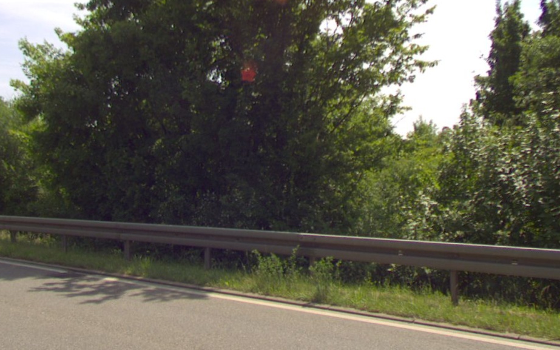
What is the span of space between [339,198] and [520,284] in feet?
14.0

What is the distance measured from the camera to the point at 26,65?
15.3 meters

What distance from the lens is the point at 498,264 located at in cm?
707

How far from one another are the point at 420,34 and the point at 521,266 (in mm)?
6332

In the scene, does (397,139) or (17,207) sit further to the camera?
(17,207)

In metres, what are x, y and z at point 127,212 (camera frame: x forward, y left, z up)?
(14.45, 3.74, -0.89)

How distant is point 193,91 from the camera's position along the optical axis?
12162mm

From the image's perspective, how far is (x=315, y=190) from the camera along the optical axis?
12.4 metres

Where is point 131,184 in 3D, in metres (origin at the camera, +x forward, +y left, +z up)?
(14.03, 3.52, -0.22)

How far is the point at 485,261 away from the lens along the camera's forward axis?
7180 mm

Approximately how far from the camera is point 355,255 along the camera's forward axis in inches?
318

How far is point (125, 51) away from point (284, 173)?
16.1 ft

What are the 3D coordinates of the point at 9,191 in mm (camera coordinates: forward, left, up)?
(34921, 16277, -1013)

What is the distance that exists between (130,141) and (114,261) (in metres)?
3.78

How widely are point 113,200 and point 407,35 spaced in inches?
303

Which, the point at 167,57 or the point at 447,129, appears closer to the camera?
the point at 447,129

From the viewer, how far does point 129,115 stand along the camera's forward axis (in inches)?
540

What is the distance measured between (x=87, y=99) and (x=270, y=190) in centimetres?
468

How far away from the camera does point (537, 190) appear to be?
9.07 meters

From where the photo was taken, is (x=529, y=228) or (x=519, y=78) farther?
(x=519, y=78)

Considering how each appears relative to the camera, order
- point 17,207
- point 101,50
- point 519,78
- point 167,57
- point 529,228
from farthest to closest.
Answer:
1. point 17,207
2. point 519,78
3. point 167,57
4. point 101,50
5. point 529,228

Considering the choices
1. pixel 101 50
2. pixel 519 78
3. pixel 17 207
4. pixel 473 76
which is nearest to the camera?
pixel 101 50

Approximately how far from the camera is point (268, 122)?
12.5m
